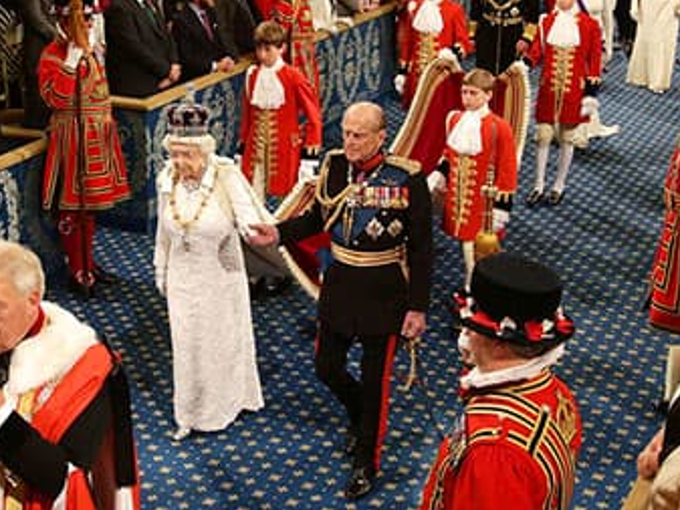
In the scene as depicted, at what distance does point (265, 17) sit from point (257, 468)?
5.88 m

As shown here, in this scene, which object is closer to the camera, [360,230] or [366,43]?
[360,230]

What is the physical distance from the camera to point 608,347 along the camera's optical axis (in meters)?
7.79

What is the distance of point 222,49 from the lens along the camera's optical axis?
413 inches

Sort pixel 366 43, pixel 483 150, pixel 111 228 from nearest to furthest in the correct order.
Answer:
pixel 483 150 < pixel 111 228 < pixel 366 43

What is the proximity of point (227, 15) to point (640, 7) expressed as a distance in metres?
4.64

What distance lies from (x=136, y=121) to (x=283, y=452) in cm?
331

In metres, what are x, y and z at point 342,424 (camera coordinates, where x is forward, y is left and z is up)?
(6.84, 0.00, -0.88)

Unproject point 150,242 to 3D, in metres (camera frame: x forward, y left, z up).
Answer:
(9.19, 1.36, 0.09)

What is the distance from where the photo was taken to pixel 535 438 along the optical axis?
3692 millimetres

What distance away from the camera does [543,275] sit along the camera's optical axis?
12.2 feet

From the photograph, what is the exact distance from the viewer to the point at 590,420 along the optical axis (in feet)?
22.7

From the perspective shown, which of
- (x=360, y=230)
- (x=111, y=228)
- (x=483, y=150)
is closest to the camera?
(x=360, y=230)

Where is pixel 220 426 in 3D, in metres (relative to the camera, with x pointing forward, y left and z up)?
(6.68, 0.62, -0.87)

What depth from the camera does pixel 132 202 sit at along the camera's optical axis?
9246 mm

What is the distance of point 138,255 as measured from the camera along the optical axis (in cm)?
897

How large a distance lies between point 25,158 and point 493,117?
9.59 ft

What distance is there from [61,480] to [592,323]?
5.16m

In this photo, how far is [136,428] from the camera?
6782 mm

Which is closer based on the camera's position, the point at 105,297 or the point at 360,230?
the point at 360,230

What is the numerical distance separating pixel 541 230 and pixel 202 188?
401cm

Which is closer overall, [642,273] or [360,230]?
[360,230]

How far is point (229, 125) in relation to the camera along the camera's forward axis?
1020 centimetres
